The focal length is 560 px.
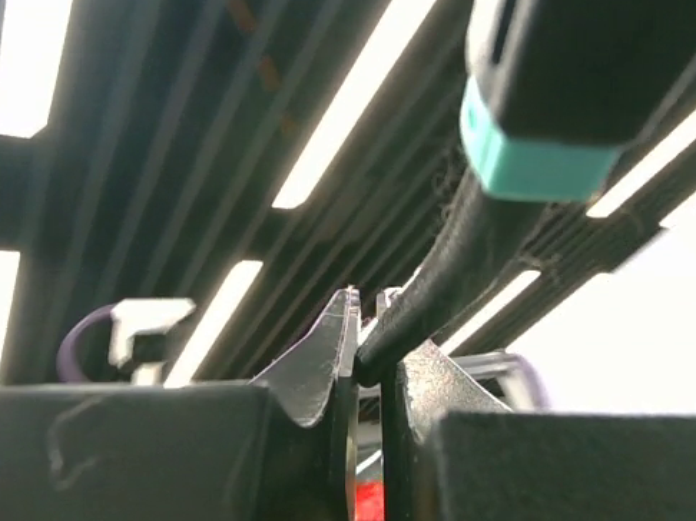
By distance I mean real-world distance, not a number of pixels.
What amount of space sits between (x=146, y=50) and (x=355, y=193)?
0.911 metres

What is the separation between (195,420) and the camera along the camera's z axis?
0.035 m

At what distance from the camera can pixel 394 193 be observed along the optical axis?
2.128 meters

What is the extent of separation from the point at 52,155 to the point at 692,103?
7.475ft

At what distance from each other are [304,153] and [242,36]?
1.410 ft

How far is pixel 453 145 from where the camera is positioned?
1.983 meters

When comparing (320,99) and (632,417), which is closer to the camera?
(632,417)

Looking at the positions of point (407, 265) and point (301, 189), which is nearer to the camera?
point (301, 189)

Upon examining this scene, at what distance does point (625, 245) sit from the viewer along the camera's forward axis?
261.6 centimetres

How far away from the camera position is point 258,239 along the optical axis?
2154 millimetres

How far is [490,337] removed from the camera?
10.180 ft

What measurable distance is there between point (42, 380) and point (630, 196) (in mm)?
2710

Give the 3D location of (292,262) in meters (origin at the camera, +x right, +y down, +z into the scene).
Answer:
(-0.223, 0.007, 2.327)

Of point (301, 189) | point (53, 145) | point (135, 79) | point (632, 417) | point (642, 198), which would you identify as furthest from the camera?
point (642, 198)

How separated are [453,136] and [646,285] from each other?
1.259m

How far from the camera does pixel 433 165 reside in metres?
2.042

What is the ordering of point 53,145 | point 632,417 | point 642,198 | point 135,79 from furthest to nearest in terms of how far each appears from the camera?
point 642,198
point 53,145
point 135,79
point 632,417

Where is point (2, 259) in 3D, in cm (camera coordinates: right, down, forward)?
(-108.6, -0.4, 181.9)

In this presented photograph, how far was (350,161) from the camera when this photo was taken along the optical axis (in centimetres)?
194.1

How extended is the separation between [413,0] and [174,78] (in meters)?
0.664

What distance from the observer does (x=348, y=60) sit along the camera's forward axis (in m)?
1.572

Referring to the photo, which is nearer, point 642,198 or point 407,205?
point 407,205

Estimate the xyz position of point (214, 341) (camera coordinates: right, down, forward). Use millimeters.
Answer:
(-605, 365, 2605)
